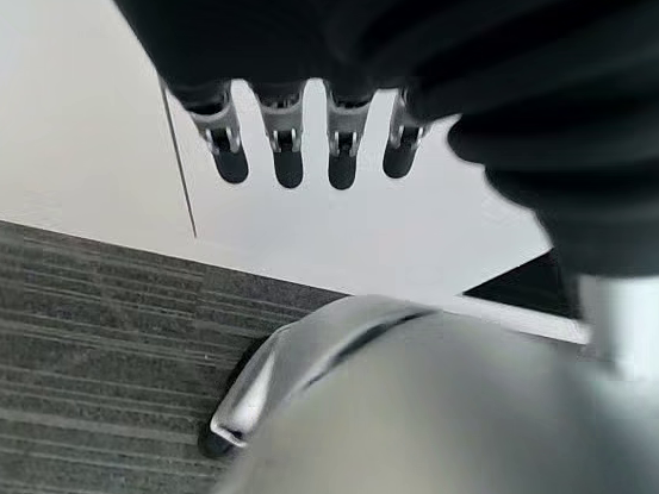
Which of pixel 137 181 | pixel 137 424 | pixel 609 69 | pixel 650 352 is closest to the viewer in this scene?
pixel 609 69

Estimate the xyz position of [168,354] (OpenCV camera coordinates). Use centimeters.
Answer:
(-23.9, 16.0, 54.4)

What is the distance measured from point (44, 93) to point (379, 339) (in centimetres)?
31.9

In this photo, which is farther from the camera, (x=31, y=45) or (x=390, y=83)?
(x=31, y=45)

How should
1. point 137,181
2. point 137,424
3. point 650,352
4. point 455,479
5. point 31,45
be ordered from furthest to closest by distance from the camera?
point 137,424 > point 137,181 > point 31,45 > point 650,352 > point 455,479

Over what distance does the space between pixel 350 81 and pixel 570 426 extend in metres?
0.13

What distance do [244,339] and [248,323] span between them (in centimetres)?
2.7

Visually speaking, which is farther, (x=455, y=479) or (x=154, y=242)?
(x=154, y=242)

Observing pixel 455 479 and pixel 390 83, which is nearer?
pixel 390 83

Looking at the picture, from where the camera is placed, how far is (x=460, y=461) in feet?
0.38

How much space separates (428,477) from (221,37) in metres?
0.13

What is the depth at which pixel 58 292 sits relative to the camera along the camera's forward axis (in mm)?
545

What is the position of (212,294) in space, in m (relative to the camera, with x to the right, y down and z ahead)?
(-0.186, 0.076, 0.589)

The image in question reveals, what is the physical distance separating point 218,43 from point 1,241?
0.67m

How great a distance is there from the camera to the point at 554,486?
0.11 meters

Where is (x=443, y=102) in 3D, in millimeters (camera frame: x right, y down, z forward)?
(22, -27, 71)

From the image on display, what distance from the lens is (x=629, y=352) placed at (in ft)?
0.47

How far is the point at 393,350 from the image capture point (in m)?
0.16

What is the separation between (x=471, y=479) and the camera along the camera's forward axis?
0.11 metres

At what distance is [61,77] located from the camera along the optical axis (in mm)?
279

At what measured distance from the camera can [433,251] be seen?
0.44 m

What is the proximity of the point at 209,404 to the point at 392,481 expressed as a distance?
484 mm

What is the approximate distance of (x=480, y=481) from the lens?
0.11 m
